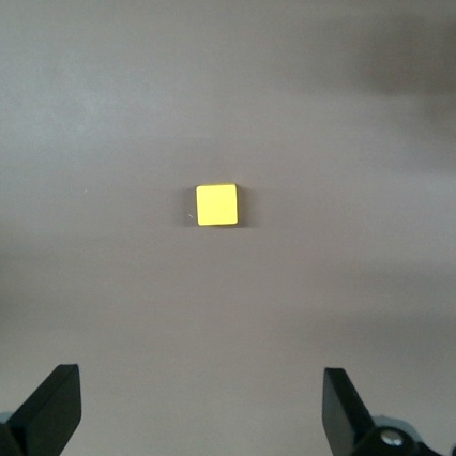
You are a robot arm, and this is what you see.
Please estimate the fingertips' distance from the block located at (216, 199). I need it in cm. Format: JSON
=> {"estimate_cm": 36.6}
